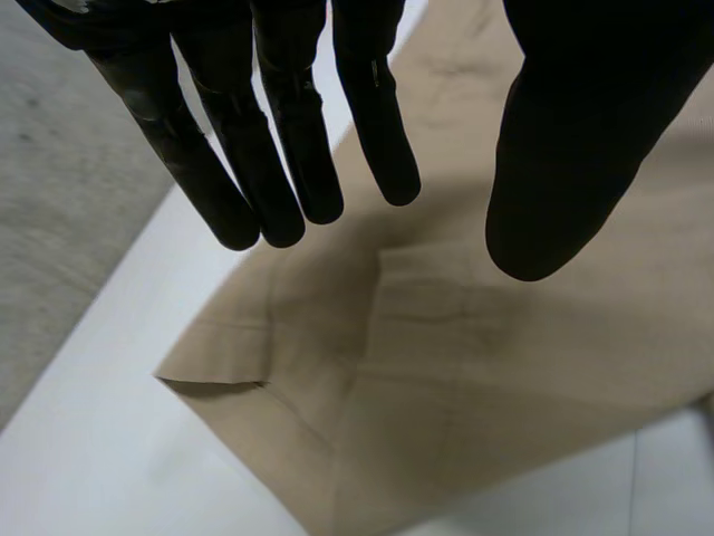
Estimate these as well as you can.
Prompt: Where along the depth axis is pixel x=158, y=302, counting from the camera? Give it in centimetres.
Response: 39.8

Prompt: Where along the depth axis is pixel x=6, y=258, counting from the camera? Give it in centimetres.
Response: 44.9

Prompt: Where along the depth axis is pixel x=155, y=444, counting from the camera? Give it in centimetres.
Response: 27.3

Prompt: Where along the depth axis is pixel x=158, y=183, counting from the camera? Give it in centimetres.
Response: 57.2

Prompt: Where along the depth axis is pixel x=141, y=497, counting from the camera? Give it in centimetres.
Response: 25.1

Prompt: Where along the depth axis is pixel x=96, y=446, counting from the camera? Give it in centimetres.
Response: 31.3

